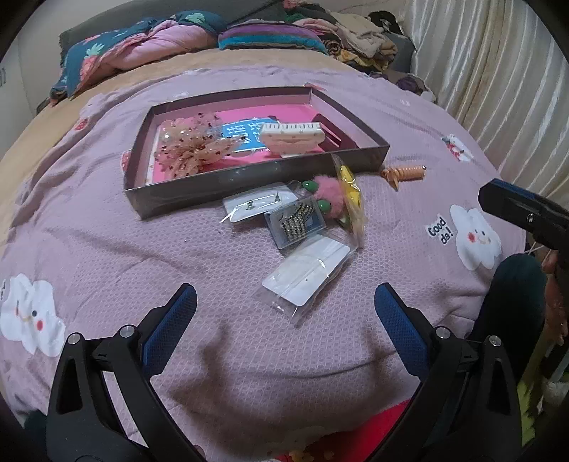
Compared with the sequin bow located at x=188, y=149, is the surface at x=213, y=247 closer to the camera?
yes
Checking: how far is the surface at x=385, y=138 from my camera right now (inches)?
12.8
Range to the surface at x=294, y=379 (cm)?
12.4
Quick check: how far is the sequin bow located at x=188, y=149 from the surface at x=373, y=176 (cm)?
22.4
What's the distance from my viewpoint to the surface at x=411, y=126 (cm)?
38.1
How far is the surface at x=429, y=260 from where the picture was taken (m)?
0.194
